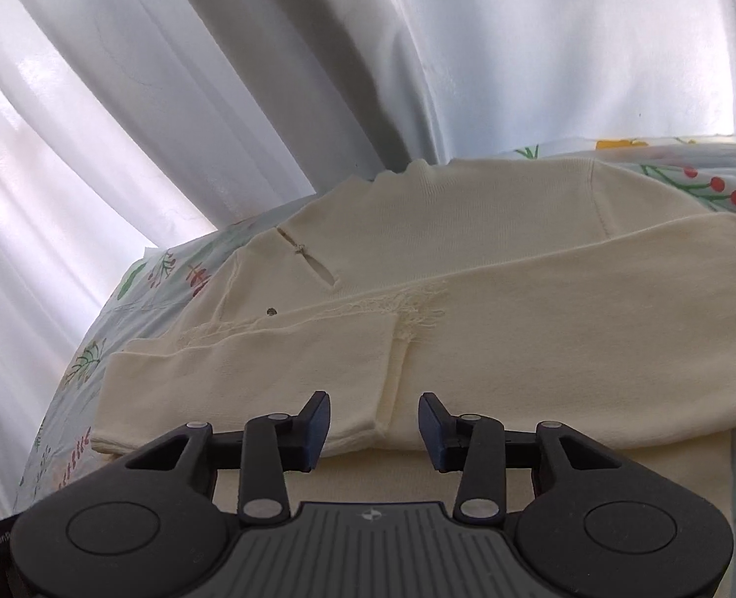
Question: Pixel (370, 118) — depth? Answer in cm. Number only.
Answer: 33.1

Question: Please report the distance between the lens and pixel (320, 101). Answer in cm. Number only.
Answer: 31.8

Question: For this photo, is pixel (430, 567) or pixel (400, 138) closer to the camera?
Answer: pixel (430, 567)

